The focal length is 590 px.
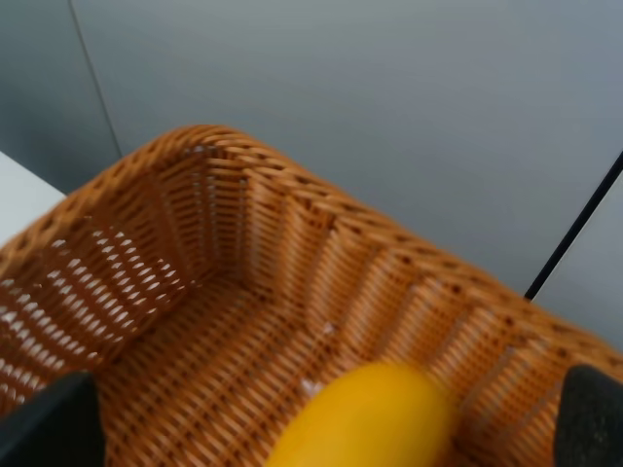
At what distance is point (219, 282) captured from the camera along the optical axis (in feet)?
1.265

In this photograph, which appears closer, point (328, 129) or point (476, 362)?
point (476, 362)

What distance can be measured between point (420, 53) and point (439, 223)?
5.02 inches

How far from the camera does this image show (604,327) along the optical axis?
1.320 ft

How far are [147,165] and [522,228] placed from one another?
23.5cm

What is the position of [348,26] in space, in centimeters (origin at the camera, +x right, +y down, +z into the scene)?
(2.1, -12.5, 35.8)

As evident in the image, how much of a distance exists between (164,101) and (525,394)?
370 millimetres

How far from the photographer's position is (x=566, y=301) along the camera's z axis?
1.330 feet

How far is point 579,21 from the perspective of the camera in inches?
11.08

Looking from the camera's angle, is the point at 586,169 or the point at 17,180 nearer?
the point at 586,169

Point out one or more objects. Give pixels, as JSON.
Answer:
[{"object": "basket floor", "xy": [196, 293]}, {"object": "fruit", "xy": [365, 423]}]

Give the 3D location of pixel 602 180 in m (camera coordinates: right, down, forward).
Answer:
(0.158, -0.030, 0.329)

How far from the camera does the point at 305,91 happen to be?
413mm

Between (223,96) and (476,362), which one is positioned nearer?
(476,362)

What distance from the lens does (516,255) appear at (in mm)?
400

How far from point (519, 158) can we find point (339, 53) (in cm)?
12.8

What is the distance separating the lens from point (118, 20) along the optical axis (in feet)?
1.556

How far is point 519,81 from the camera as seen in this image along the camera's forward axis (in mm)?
319
